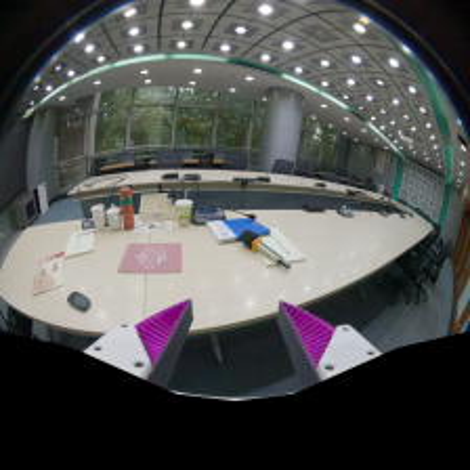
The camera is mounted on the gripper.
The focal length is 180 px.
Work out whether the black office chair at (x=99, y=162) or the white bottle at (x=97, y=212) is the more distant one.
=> The black office chair.
